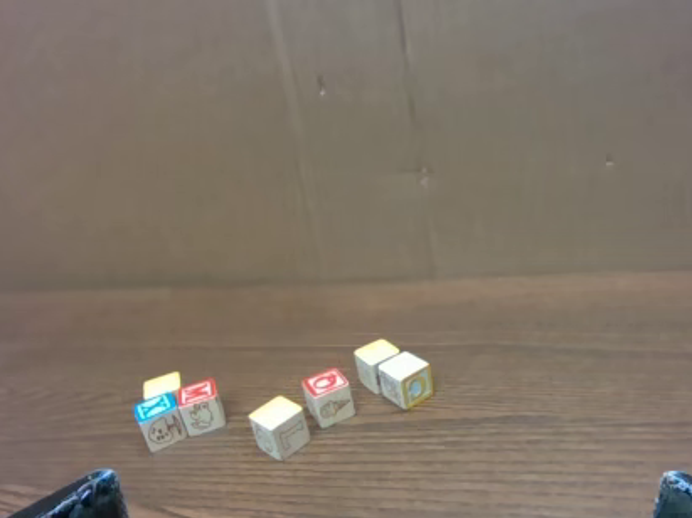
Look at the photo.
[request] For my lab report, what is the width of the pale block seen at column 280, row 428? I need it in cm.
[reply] 4.0
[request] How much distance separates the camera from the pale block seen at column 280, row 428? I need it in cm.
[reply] 39.0
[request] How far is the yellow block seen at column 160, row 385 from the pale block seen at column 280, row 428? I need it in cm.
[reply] 13.9
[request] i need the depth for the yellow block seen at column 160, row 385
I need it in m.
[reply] 0.463
